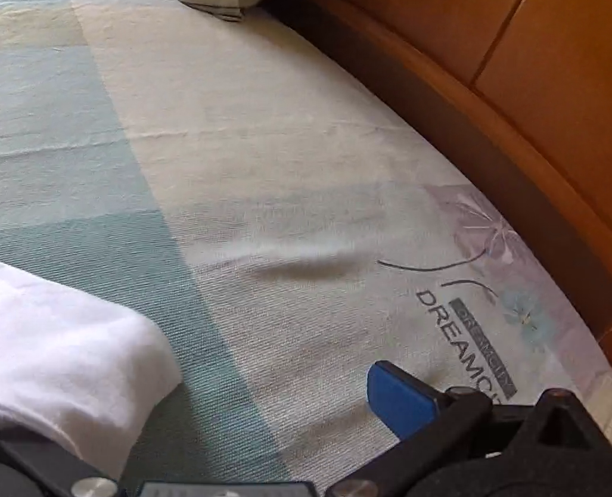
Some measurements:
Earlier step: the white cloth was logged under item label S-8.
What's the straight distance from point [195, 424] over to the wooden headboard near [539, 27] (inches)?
18.1 inches

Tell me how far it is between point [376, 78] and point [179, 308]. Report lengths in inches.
16.5 inches

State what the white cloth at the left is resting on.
The white cloth is resting on the checked fabric covering the bed.

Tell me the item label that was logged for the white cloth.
The white cloth was logged under item label S-8.

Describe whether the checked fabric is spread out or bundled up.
The checked fabric is spread out mostly flat, with a few slight wrinkles.

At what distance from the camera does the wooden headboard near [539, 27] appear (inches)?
14.5 inches

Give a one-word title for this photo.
Bed

